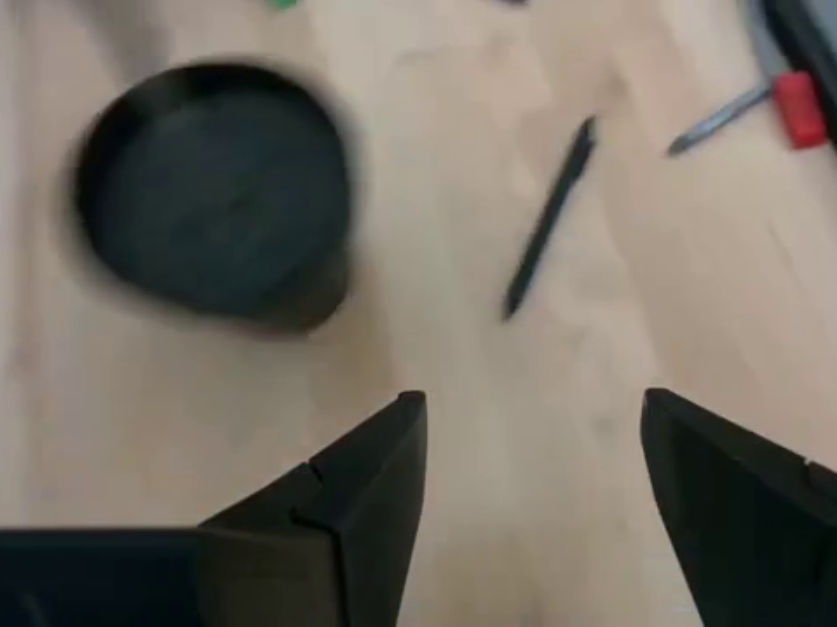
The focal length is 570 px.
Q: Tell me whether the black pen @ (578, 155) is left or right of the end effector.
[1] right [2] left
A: [1]
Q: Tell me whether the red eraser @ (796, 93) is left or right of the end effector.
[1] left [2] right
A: [2]
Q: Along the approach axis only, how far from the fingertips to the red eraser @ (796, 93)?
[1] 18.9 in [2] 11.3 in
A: [2]
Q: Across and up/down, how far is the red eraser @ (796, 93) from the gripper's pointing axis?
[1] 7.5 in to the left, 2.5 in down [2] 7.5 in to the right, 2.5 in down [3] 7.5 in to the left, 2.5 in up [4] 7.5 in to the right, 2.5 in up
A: [4]
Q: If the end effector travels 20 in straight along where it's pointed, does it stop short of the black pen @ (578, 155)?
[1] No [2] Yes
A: [1]
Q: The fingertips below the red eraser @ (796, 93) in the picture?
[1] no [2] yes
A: [2]
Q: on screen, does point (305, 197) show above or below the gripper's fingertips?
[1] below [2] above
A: [2]
